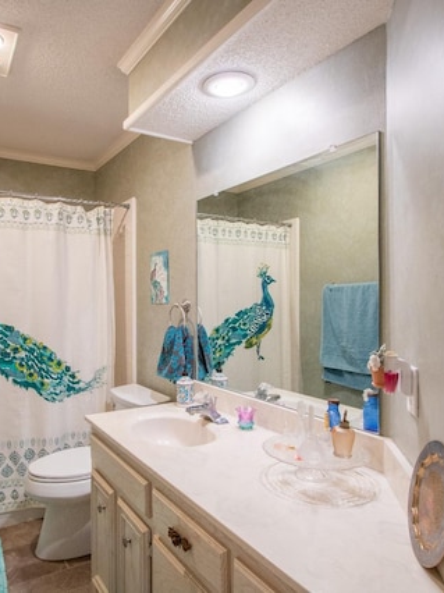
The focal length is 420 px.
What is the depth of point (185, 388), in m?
2.158
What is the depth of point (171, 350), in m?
2.234
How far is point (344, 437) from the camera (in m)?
1.268
